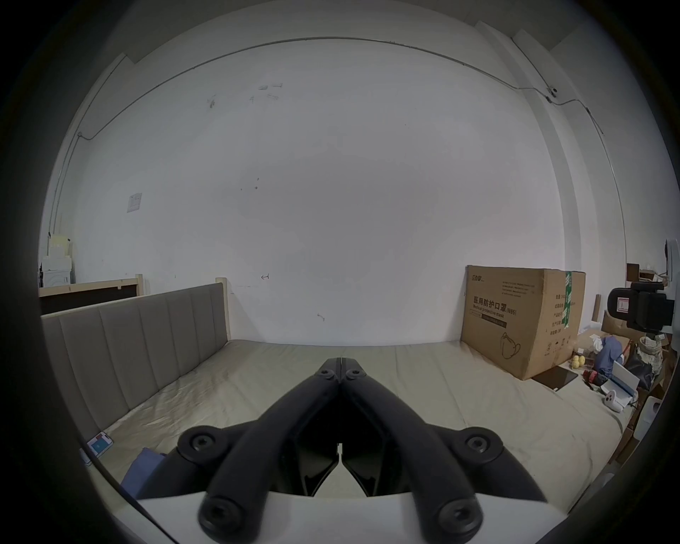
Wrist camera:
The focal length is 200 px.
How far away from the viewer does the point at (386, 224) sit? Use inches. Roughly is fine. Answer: The depth is 44in.
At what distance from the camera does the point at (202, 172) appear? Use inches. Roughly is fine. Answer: About 42in from the camera.
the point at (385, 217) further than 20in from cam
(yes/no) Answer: yes
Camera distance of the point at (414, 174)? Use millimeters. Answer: Around 1105mm.
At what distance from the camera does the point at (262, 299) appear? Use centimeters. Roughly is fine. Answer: About 113cm from the camera.
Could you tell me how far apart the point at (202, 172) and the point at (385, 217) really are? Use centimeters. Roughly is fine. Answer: Around 129cm, point to point.
